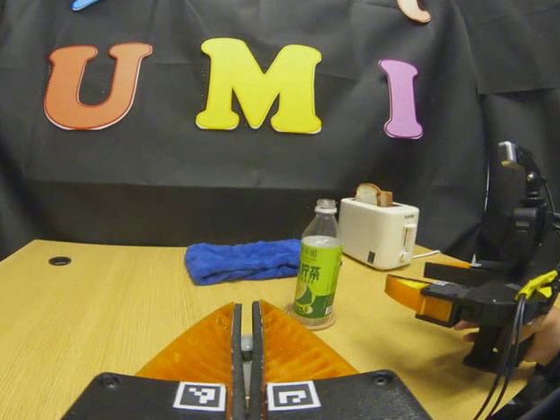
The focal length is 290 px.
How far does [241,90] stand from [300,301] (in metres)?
0.59

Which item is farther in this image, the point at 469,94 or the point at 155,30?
the point at 469,94

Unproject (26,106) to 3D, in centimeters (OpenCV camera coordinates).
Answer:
(-66.1, -30.1, 49.3)

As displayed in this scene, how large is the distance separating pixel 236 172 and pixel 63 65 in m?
0.60

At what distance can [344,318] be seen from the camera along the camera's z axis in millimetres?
422

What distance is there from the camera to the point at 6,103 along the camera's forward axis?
45.6cm

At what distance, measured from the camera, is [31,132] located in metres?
0.51

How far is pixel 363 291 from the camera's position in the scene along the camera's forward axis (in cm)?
51.8

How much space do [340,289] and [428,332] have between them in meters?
0.20

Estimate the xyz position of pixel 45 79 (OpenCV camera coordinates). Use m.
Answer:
(-0.623, -0.391, 0.509)

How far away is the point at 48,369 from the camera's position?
19.3 cm

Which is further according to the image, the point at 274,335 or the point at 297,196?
the point at 297,196

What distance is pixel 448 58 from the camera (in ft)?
2.67

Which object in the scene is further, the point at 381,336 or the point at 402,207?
the point at 402,207

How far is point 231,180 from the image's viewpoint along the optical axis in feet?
2.30

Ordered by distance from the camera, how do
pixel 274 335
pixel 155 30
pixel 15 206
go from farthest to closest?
1. pixel 155 30
2. pixel 15 206
3. pixel 274 335

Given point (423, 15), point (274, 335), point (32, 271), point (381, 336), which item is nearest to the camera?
point (274, 335)

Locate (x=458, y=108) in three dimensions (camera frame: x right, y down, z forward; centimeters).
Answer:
(66.4, -39.2, 84.5)

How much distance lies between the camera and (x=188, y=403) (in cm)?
6.1

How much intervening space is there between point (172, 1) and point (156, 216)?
715 millimetres

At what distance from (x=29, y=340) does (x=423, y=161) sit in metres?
1.05

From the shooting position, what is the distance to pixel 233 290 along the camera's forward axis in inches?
19.80

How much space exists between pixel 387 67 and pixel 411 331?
0.81 meters
